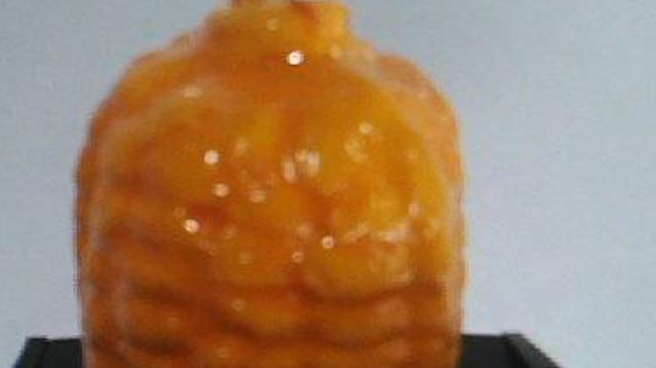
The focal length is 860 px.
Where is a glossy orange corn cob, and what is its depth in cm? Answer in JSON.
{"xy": [273, 225], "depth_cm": 8.0}
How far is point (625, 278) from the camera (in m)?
0.221
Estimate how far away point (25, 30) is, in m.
0.217
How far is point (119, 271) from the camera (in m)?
0.084
